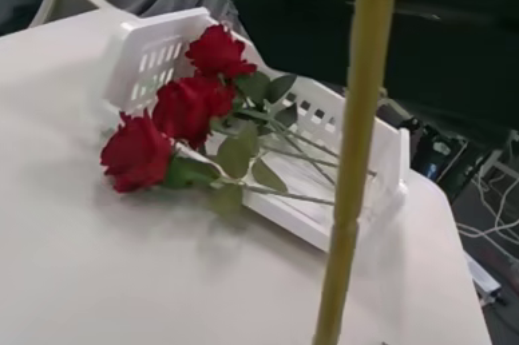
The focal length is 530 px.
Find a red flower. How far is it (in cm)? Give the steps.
Pixel: (135, 154)
Endpoints: (107, 174), (160, 133)
Span in the image = sqrt((160 - 107)**2 + (174 - 133)**2) = 67 px
True span ~ 6.6 cm
Distance = focal length * true span / span in the image = 530 * 6.6 / 67 = 52.2 cm
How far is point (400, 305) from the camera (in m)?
0.62
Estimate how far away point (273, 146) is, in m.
0.78
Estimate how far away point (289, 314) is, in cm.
50.9
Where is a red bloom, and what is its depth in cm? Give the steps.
Pixel: (185, 108)
Endpoints: (157, 92), (212, 117)
Span in the image = sqrt((212 - 157)**2 + (117 - 92)**2) = 60 px
True span ~ 7.0 cm
Distance = focal length * true span / span in the image = 530 * 7.0 / 60 = 61.8 cm
